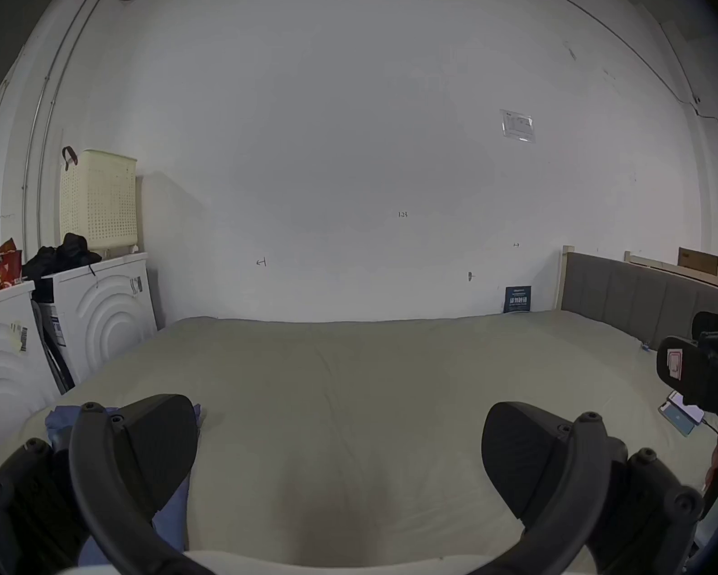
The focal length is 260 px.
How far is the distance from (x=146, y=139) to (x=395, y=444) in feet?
5.667

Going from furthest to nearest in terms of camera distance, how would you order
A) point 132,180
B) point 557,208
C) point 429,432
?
point 557,208 > point 132,180 > point 429,432

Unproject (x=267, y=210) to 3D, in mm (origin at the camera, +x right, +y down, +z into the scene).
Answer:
(-408, -347, 1067)

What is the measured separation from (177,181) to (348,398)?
126.0cm

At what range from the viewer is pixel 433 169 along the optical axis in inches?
41.78

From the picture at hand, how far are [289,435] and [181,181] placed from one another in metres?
1.243

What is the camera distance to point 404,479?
35.3cm

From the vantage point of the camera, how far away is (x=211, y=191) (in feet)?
3.378

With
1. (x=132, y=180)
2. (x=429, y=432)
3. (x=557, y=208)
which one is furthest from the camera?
(x=557, y=208)

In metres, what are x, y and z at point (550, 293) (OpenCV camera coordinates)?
(1.103, 0.043, 1.220)

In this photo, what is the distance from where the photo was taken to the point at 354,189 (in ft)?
3.497

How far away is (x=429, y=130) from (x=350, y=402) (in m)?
1.142

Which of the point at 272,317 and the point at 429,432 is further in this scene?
the point at 272,317

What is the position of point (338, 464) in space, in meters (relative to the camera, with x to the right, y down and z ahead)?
(-0.032, 0.315, 0.387)

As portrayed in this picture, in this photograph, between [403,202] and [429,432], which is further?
[403,202]

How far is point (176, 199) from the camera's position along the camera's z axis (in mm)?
1022

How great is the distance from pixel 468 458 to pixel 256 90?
1.527 meters

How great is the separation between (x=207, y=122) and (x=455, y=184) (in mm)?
1246

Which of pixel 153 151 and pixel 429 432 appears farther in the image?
pixel 153 151

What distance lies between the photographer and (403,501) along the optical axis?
1.014 feet

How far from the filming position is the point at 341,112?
98.0 cm

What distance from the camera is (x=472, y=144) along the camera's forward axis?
103.9 centimetres

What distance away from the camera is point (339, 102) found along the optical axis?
96.8 centimetres
